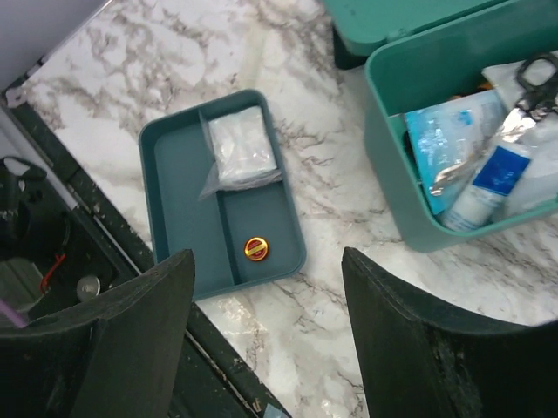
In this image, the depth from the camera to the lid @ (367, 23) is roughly 307 mm.
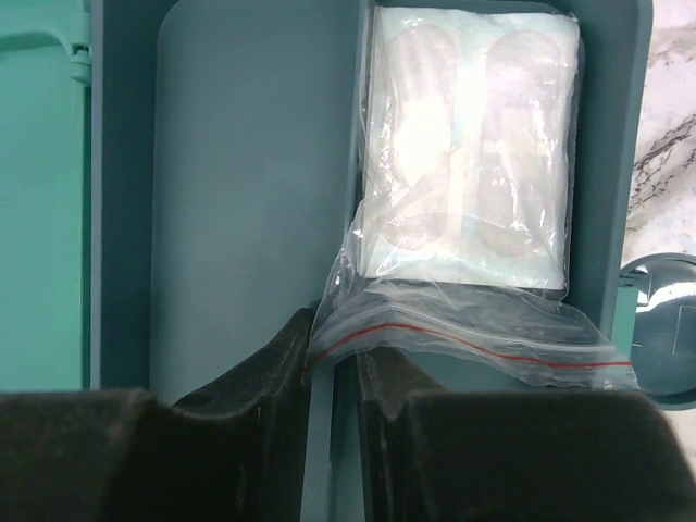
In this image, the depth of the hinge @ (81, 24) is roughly 128 mm.
